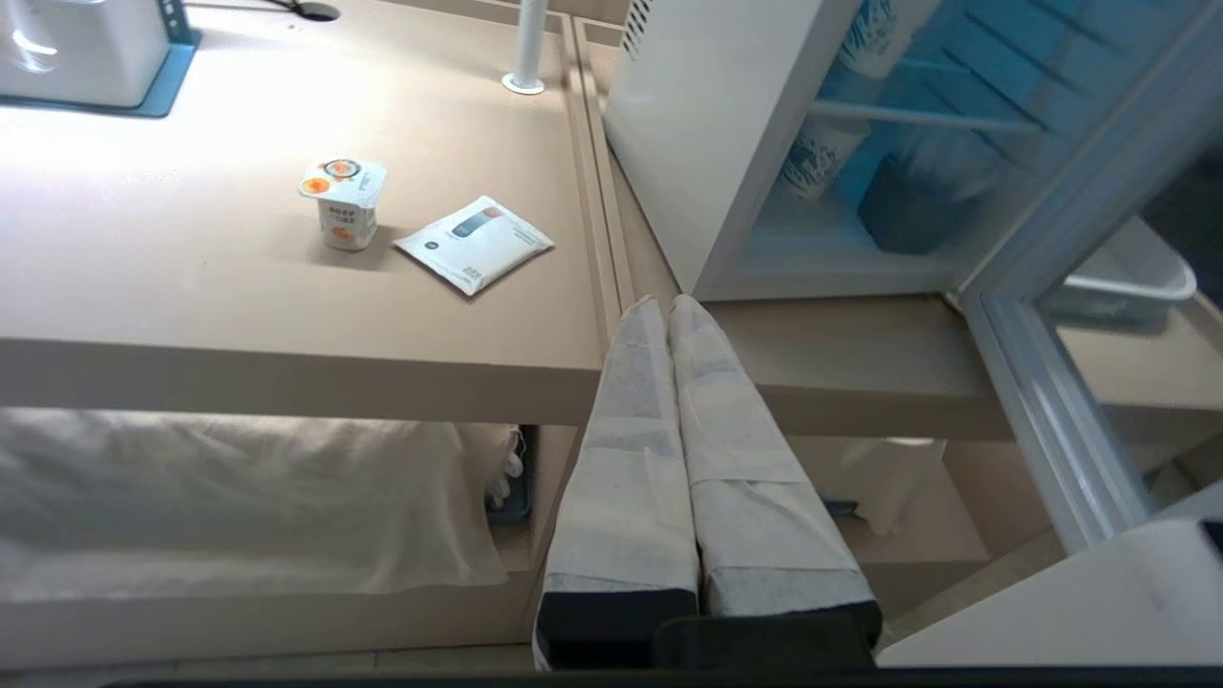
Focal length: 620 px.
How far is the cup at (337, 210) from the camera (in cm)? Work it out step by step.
Physical span ≈ 7.8 cm
Endpoints: (332, 247), (345, 159)
Span in the image = √((345 - 332)² + (247 - 159)²) = 89 px
Distance = focal length · physical span / span in the image = 620 · 7.8 / 89 = 54.3 cm
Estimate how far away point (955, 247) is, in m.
0.70
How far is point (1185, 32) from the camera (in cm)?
49.4
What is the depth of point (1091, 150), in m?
0.56
